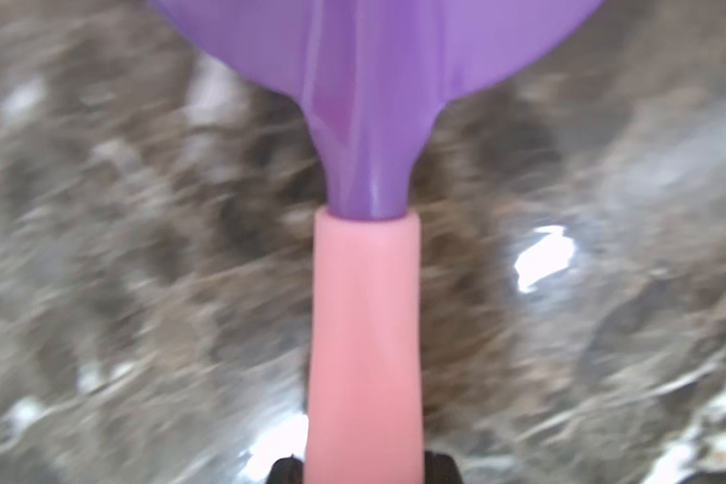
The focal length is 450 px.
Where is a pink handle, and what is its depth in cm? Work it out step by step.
Position in the image: (364, 455)
Opposite edges: (309, 419), (421, 419)
Span in the image = 421 - 309 = 112 px
Physical span ≈ 1.8 cm
Distance from the camera = focal length * physical span / span in the image = 450 * 1.8 / 112 = 7.2 cm
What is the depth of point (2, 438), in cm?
11.7
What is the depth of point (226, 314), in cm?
10.0
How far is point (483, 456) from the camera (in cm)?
10.6
